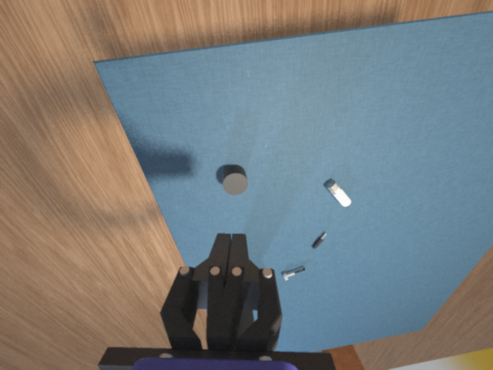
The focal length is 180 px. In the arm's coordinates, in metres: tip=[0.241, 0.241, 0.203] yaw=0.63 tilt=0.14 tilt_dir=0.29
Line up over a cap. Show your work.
Cap: pixel (234, 179)
Going straight down, the gripper lands at: (227, 165)
Offset right in the image: about 0.007 m
Offset up in the image: about -0.007 m
Image right, in the arm's axes = (cos(yaw), sin(yaw)) = (cos(0.63), sin(0.63)) = (0.808, 0.589)
Image up, in the arm's axes = (-sin(yaw), cos(yaw)) = (-0.589, 0.808)
Move = offset right * image right + offset up * image up = 0.007 * (0.808, 0.589) + (-0.007) * (-0.589, 0.808) = (0.010, -0.002) m
Target = tip + move = (0.241, 0.241) + (0.010, -0.002) = (0.251, 0.239) m
Length of the move = sqrt(0.010^2 + (-0.002)^2) = 0.010 m
Lined up before moving (within 0.02 m)? 0.010 < 0.02, so yes
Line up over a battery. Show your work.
Battery: pixel (337, 193)
Going straight down, the gripper lands at: (227, 165)
Offset right in the image: about 0.157 m
Offset up in the image: about -0.043 m
Image right, in the arm's axes = (cos(yaw), sin(yaw)) = (cos(0.63), sin(0.63)) = (0.808, 0.589)
Image up, in the arm's axes = (-sin(yaw), cos(yaw)) = (-0.589, 0.808)
Move = offset right * image right + offset up * image up = 0.157 * (0.808, 0.589) + (-0.043) * (-0.589, 0.808) = (0.152, 0.058) m
Target = tip + move = (0.241, 0.241) + (0.152, 0.058) = (0.393, 0.299) m
Length of the move = sqrt(0.152^2 + 0.058^2) = 0.163 m
Lined up before moving (within 0.02 m)? 0.163 >= 0.02, so no
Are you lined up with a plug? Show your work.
Plug: pixel (319, 241)
Going straight down, the gripper lands at: (227, 165)
Offset right in the image: about 0.156 m
Offset up in the image: about -0.149 m
Image right, in the arm's axes = (cos(yaw), sin(yaw)) = (cos(0.63), sin(0.63)) = (0.808, 0.589)
Image up, in the arm's axes = (-sin(yaw), cos(yaw)) = (-0.589, 0.808)
Move = offset right * image right + offset up * image up = 0.156 * (0.808, 0.589) + (-0.149) * (-0.589, 0.808) = (0.214, -0.029) m
Target = tip + move = (0.241, 0.241) + (0.214, -0.029) = (0.455, 0.212) m
Length of the move = sqrt(0.214^2 + (-0.029)^2) = 0.216 m
Lined up (within 0.02 m)? 0.216 >= 0.02, so no
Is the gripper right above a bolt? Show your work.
Bolt: pixel (292, 273)
Going straight down, the gripper lands at: (227, 165)
Offset right in the image: about 0.118 m
Offset up in the image: about -0.231 m
Image right, in the arm's axes = (cos(yaw), sin(yaw)) = (cos(0.63), sin(0.63)) = (0.808, 0.589)
Image up, in the arm's axes = (-sin(yaw), cos(yaw)) = (-0.589, 0.808)
Move = offset right * image right + offset up * image up = 0.118 * (0.808, 0.589) + (-0.231) * (-0.589, 0.808) = (0.231, -0.117) m
Target = tip + move = (0.241, 0.241) + (0.231, -0.117) = (0.472, 0.124) m
Length of the move = sqrt(0.231^2 + (-0.117)^2) = 0.259 m
Lined up (within 0.02 m)? 0.259 >= 0.02, so no
